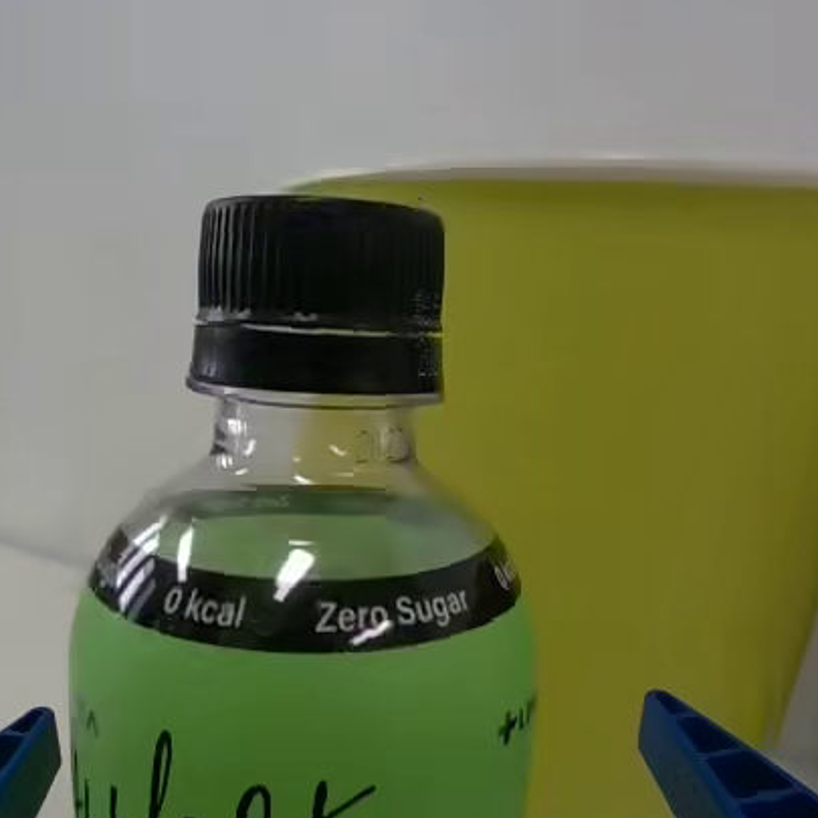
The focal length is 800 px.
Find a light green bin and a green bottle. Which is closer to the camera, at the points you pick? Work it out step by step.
Light green bin: pixel (677, 512), depth ≈ 19.3 cm
Green bottle: pixel (303, 794), depth ≈ 8.1 cm
Comparison: 8.1 < 19.3
Closer to the camera: green bottle
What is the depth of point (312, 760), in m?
0.080
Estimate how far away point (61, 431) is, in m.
0.562
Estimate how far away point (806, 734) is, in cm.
35.4
